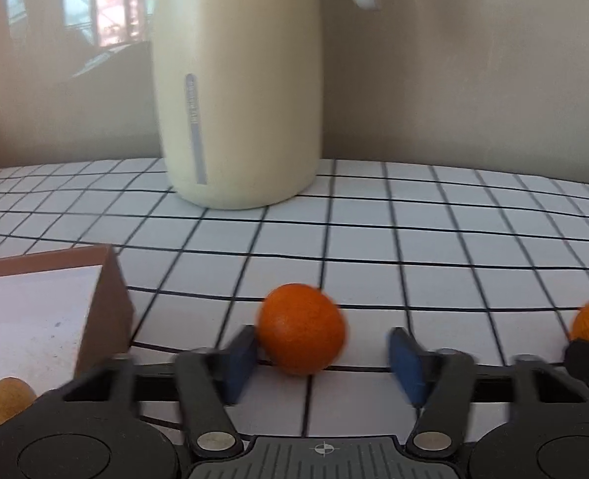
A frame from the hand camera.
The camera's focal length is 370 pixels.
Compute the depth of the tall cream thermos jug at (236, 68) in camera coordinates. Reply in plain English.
The tall cream thermos jug at (236, 68) lies at roughly 0.22 metres from the camera.

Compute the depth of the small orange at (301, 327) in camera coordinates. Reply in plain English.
The small orange at (301, 327) lies at roughly 0.14 metres from the camera.

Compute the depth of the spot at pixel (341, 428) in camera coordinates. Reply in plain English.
The spot at pixel (341, 428) lies at roughly 0.14 metres from the camera.

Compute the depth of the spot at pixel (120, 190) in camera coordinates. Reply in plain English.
The spot at pixel (120, 190) lies at roughly 0.32 metres from the camera.

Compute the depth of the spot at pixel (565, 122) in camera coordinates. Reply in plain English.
The spot at pixel (565, 122) lies at roughly 0.32 metres from the camera.

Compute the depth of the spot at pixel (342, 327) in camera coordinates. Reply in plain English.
The spot at pixel (342, 327) lies at roughly 0.15 metres from the camera.

